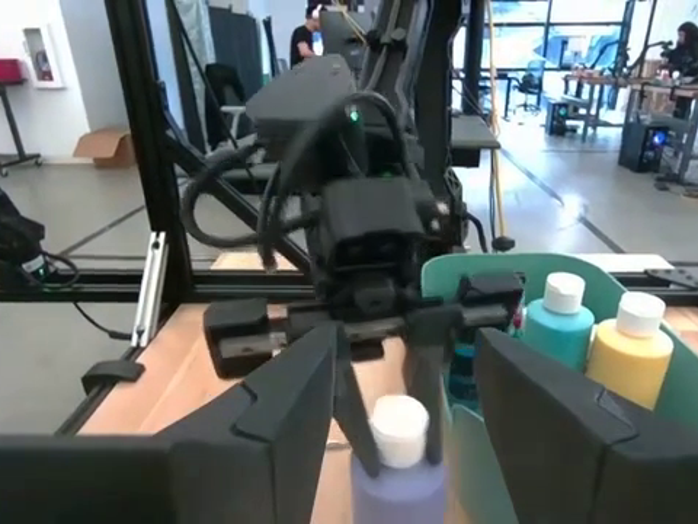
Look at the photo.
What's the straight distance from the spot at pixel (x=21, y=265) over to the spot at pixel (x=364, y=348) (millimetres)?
623
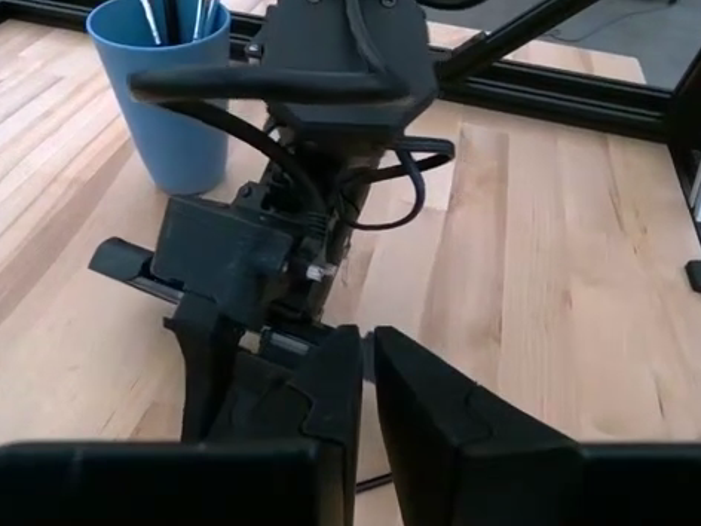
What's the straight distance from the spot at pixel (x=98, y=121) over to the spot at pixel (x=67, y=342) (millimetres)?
234
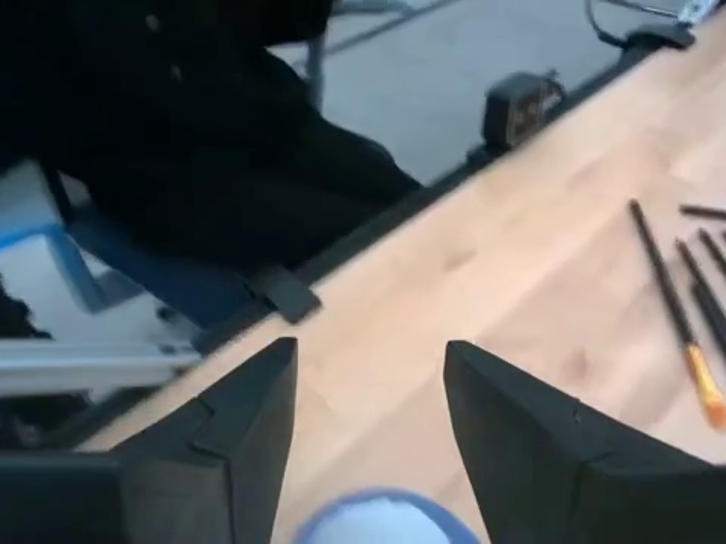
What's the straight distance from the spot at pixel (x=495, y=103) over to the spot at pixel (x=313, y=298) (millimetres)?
215
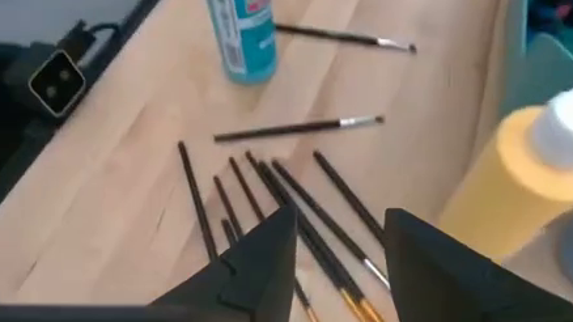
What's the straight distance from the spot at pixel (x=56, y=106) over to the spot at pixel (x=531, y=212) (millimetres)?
350
